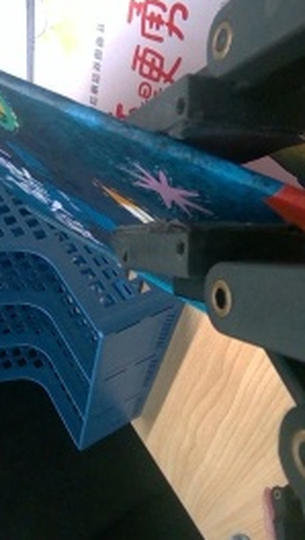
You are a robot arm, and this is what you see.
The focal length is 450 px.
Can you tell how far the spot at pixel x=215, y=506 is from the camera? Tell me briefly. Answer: I'd say 0.496 m.
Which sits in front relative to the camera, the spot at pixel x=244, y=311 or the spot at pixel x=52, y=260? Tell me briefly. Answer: Looks like the spot at pixel x=244, y=311.
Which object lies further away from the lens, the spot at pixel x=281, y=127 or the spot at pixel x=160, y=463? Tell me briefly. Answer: The spot at pixel x=160, y=463 is further.
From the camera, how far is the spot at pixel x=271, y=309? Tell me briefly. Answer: About 0.063 m from the camera.
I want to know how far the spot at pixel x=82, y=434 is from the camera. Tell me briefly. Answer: 0.508 m.
